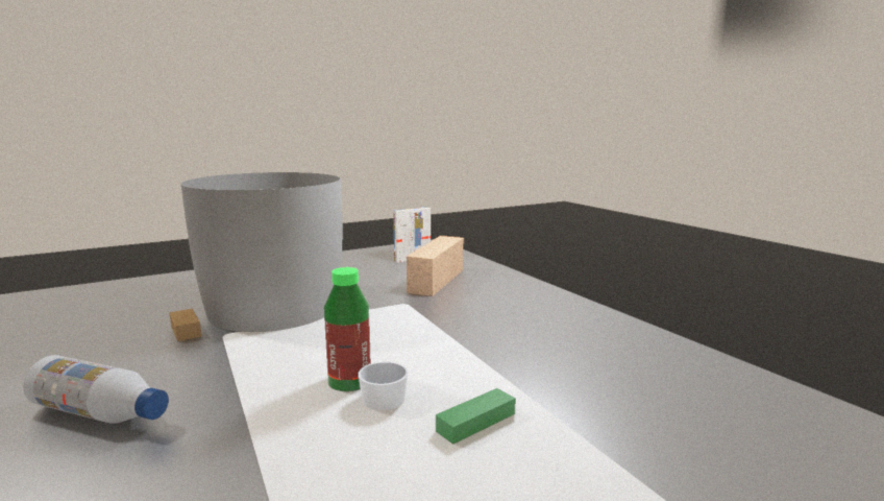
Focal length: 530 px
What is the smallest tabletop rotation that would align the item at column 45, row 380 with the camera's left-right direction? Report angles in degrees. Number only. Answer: 19
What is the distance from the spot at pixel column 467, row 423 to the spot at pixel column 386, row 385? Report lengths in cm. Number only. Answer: 9.9
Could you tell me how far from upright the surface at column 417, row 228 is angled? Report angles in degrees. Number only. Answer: 0
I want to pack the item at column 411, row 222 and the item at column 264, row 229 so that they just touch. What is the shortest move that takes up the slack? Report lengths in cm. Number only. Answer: 22.1
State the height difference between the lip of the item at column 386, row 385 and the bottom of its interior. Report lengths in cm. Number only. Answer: 2.8
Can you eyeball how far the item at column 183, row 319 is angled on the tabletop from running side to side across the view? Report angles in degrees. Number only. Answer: 57
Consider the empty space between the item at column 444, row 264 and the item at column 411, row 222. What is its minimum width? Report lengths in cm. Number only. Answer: 8.3
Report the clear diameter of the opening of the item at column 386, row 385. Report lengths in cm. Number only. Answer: 5.1
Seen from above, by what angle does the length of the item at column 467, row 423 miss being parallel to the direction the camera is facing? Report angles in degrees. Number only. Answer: 51
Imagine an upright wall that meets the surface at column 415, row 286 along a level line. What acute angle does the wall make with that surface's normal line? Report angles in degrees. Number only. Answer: 90
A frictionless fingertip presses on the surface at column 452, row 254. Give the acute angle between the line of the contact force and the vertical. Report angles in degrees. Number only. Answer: 90
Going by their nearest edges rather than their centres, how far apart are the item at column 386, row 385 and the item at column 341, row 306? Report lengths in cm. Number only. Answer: 0.9
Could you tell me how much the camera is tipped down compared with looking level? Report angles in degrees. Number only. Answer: 14
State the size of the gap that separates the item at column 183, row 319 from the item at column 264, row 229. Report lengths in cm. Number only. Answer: 1.6
